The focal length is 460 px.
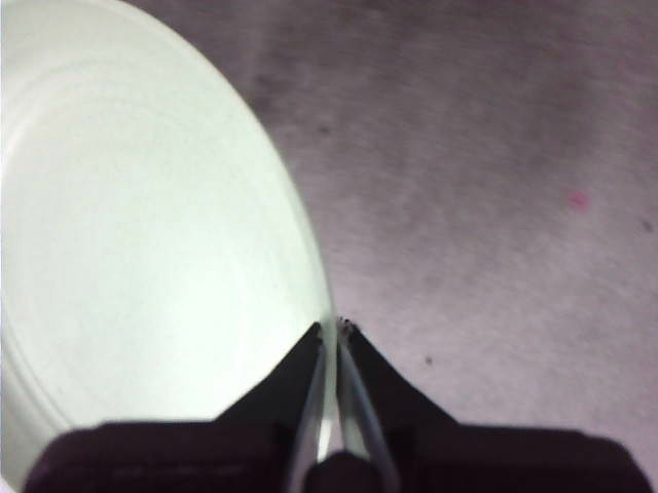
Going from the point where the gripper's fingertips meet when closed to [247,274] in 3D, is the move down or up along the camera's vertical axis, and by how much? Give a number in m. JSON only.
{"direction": "up", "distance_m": 0.020}

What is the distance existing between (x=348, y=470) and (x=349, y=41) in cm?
27.9

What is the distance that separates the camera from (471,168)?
0.928ft

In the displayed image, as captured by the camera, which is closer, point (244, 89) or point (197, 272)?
point (197, 272)

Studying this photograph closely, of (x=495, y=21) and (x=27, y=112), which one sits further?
(x=495, y=21)

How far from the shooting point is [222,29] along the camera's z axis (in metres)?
0.33

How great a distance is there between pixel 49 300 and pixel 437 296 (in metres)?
0.21

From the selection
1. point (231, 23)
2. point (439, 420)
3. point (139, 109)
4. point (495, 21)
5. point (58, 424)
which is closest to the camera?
point (439, 420)

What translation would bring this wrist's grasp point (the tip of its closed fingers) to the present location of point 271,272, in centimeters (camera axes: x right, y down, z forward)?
(-2.2, -2.1, 2.4)

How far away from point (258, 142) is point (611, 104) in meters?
0.21

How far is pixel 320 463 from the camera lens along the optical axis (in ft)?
0.24

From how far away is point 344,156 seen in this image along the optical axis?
0.31 meters

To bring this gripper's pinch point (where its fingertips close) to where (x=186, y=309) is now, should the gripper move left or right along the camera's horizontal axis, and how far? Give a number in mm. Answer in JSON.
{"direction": "left", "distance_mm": 53}

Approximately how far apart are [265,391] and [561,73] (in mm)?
253

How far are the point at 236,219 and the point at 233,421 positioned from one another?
7.9 cm

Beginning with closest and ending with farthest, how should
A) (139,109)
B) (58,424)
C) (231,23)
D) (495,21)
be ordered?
(139,109) < (58,424) < (495,21) < (231,23)

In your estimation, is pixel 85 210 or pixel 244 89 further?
pixel 244 89

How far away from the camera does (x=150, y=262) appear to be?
16.0cm

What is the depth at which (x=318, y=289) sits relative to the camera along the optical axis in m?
0.14

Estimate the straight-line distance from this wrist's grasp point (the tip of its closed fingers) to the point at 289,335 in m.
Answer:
0.03

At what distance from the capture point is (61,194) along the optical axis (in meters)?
0.16

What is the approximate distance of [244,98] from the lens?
32.7 centimetres

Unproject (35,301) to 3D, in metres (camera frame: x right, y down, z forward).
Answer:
(-0.115, 0.022, 0.178)

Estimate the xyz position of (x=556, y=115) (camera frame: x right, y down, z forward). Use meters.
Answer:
(0.124, -0.073, 0.264)

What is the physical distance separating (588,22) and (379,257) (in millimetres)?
178

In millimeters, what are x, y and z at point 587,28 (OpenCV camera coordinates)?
(136, -118, 253)

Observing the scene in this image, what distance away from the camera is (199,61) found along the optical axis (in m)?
0.13
